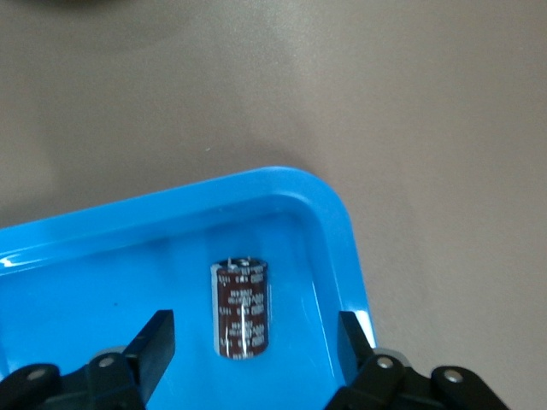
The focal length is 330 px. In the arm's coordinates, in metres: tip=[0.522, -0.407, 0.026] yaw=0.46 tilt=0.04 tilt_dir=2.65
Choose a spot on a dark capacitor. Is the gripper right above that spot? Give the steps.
Dark capacitor: at (242, 308)
Going straight down, the gripper lands at: (257, 324)
Offset right in the image ≈ -0.008 m
Offset up in the image ≈ 0.009 m
Image right, in the arm's axes = (cos(yaw), sin(yaw)) = (cos(0.46), sin(0.46)) = (0.896, 0.444)
Image up, in the arm's axes = (-sin(yaw), cos(yaw)) = (-0.444, 0.896)
Move = offset right × image right + offset up × image up = -0.008 × (0.896, 0.444) + 0.009 × (-0.444, 0.896) = (-0.011, 0.005) m
Goal = tip + move = (0.522, -0.407) + (-0.011, 0.005) = (0.511, -0.402) m
Distance to move = √((-0.011)² + 0.005²) = 0.012 m
Lined up (within 0.02 m)? 0.012 < 0.02, so yes
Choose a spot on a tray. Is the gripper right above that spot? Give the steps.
Tray: at (102, 256)
Going straight down, the gripper lands at: (257, 324)
Offset right in the image ≈ -0.091 m
Offset up in the image ≈ 0.034 m
Image right, in the arm's axes = (cos(yaw), sin(yaw)) = (cos(0.46), sin(0.46)) = (0.896, 0.444)
Image up, in the arm's axes = (-sin(yaw), cos(yaw)) = (-0.444, 0.896)
Move = offset right × image right + offset up × image up = -0.091 × (0.896, 0.444) + 0.034 × (-0.444, 0.896) = (-0.097, -0.010) m
Goal = tip + move = (0.522, -0.407) + (-0.097, -0.010) = (0.425, -0.417) m
Distance to move = √((-0.097)² + (-0.010)²) = 0.098 m
Lined up (within 0.02 m)? 0.098 ≥ 0.02, so no
